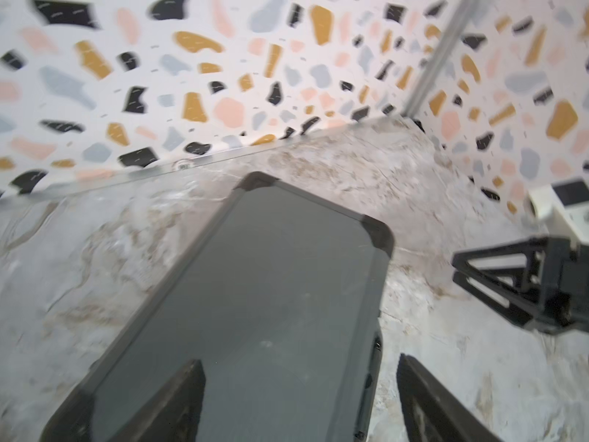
closest to lens, the spot at pixel (x=528, y=58) or the lid located at (x=258, y=298): the lid located at (x=258, y=298)
nearer item, the spot at pixel (x=378, y=381) vs the spot at pixel (x=289, y=85): the spot at pixel (x=378, y=381)
sensor-to-spot at pixel (x=148, y=278) distance: 341 mm
the spot at pixel (x=106, y=24) distance from lens: 307 mm
